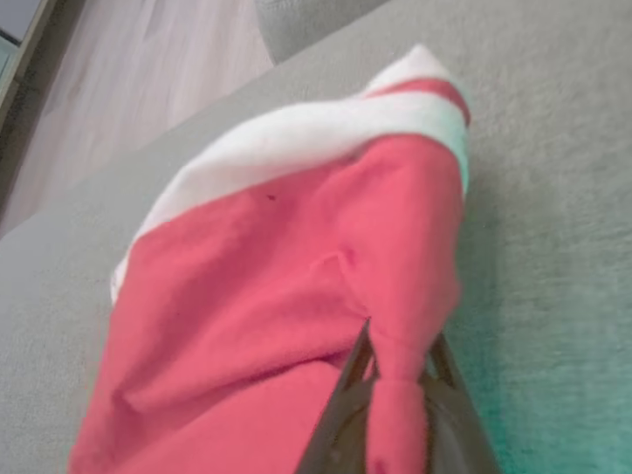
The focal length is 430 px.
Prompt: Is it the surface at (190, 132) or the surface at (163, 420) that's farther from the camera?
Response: The surface at (190, 132).

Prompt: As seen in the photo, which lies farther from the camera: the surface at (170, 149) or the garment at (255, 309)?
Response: The surface at (170, 149).

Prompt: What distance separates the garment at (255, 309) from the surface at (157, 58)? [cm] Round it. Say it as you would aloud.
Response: One hundred fifty-seven centimetres.

